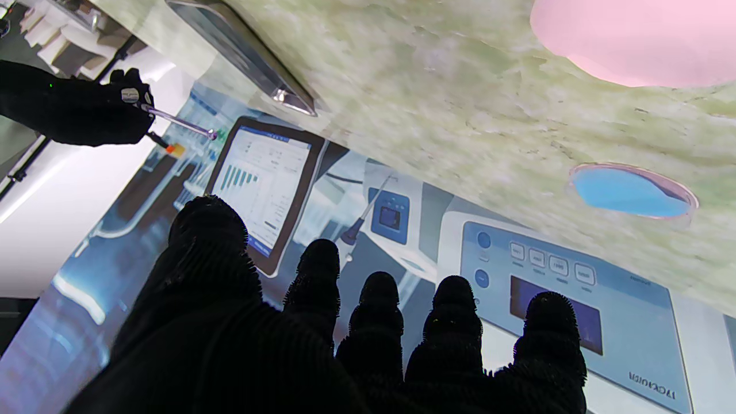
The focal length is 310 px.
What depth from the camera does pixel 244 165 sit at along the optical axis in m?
0.907

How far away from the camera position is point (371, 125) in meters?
0.404

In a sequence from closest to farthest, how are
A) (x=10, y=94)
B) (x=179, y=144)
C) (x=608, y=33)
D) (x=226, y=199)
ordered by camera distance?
1. (x=608, y=33)
2. (x=10, y=94)
3. (x=226, y=199)
4. (x=179, y=144)

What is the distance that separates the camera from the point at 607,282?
49.8 cm

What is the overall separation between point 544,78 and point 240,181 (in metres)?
0.836

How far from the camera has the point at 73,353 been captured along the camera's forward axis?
900 mm

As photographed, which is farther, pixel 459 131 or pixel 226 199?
pixel 226 199

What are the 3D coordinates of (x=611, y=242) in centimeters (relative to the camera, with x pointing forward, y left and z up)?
(33.4, -26.4, -4.0)

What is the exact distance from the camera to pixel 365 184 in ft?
2.382

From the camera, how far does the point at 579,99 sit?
0.189 m

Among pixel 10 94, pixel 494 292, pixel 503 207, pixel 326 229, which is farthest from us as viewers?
pixel 326 229

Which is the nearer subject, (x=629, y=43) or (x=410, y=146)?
(x=629, y=43)

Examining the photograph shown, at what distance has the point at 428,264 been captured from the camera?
0.603m

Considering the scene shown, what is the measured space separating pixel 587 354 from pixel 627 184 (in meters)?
0.367

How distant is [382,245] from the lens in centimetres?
65.2

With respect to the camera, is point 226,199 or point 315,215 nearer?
point 315,215

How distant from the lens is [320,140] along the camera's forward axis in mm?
829

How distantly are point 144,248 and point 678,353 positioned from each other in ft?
4.026

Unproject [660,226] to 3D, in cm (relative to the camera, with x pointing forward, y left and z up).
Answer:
(25.7, -24.5, -1.7)

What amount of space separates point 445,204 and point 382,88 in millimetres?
379

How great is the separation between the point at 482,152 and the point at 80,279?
4.198 ft

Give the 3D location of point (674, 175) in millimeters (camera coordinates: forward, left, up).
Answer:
(199, -200, 20)

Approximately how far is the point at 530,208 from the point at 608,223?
8.3cm
